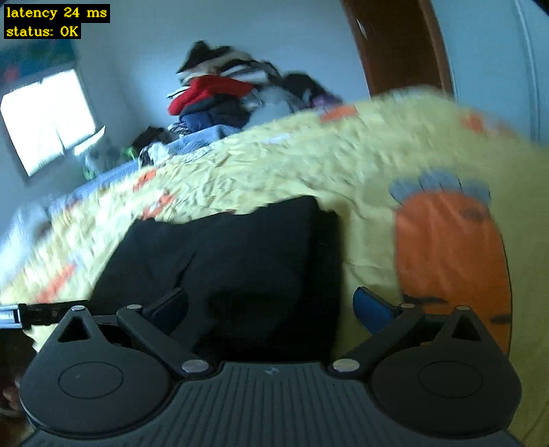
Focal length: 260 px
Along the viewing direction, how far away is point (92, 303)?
198 mm

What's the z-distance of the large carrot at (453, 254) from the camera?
144 mm

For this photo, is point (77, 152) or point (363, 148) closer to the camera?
Point (363, 148)

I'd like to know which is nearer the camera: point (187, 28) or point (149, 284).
Point (149, 284)

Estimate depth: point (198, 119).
1715 mm

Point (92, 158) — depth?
1907 mm

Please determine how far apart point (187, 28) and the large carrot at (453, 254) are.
2877 mm

